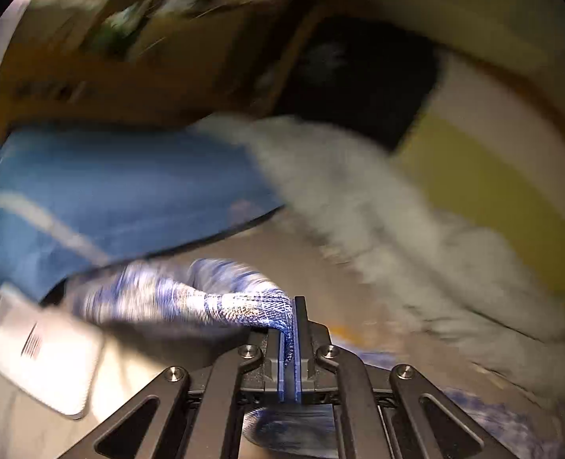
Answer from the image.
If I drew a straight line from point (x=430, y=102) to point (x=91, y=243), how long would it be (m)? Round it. 1.01 metres
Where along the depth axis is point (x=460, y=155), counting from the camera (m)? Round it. 0.67 metres
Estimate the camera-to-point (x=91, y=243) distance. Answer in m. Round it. 0.18 metres
